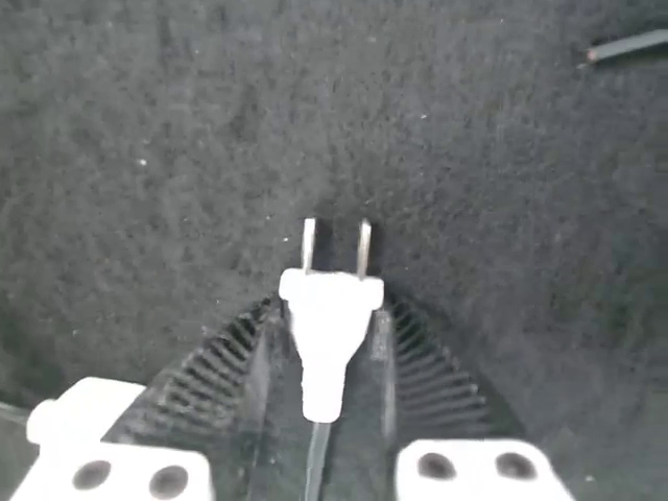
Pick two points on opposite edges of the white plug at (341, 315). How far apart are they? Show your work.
Actual size ≈ 2.0 cm
Edge pixels: (292, 326), (376, 309)
Size in the image = √((376 - 292)² + (326 - 309)²) = 86 px
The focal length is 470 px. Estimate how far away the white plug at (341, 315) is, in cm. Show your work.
Distance from the camera = focal length × actual size / size in the image = 470 × 2.0 / 86 = 10.9 cm
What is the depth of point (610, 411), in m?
0.12
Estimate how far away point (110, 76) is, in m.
0.10
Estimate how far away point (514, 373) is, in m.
0.12
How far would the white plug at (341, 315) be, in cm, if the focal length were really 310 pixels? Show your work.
Distance from the camera = focal length × actual size / size in the image = 310 × 2.0 / 86 = 7.2 cm
